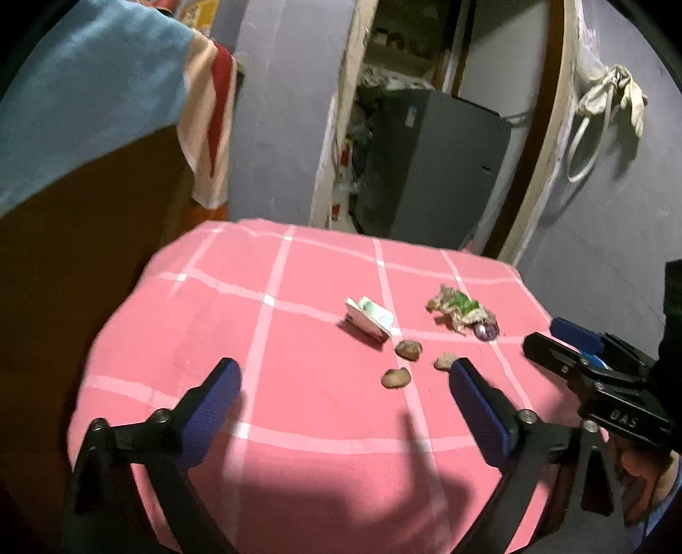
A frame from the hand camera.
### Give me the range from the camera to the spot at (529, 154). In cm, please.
approx. 67 cm

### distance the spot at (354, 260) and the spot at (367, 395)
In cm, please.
approx. 16 cm

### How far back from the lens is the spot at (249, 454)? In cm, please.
approx. 11 cm

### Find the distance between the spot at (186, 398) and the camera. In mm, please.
approx. 74 mm

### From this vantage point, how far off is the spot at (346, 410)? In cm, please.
approx. 15 cm

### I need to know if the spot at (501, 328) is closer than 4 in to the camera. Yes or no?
no

